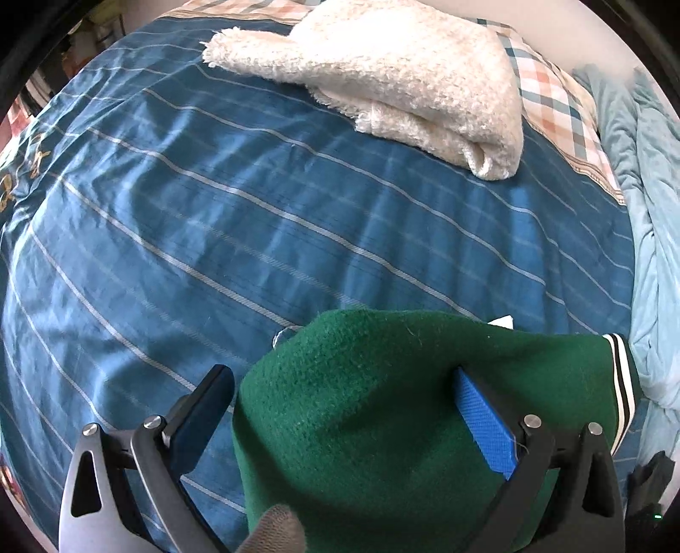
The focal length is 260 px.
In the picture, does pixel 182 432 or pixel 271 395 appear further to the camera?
pixel 271 395

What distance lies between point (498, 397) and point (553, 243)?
0.24 meters

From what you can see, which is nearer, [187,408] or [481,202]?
[187,408]

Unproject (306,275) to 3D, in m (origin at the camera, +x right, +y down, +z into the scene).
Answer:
(-0.022, -0.008, 0.159)

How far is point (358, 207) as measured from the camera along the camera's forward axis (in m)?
0.18

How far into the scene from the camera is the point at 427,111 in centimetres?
16.8

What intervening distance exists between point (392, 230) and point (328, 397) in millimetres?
128

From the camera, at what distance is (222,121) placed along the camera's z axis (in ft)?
0.58

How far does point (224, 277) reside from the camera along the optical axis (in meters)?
0.15

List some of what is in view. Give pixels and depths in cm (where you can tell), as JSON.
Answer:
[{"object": "folded white fleece garment", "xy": [382, 85], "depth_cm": 15.5}, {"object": "pale blue quilt", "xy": [650, 212]}, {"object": "plaid pillow", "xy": [552, 97]}, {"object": "green woollen jacket", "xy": [382, 425]}]

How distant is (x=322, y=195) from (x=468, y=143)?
0.15 metres

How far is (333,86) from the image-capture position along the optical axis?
0.17 m

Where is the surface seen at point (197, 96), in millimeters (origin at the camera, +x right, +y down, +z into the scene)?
(-144, -192, 176)

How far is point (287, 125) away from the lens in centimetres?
18.8

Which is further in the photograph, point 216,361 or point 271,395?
point 216,361

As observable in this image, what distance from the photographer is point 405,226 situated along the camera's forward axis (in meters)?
0.18

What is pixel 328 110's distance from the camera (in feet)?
0.67

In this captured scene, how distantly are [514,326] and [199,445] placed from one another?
0.23 m
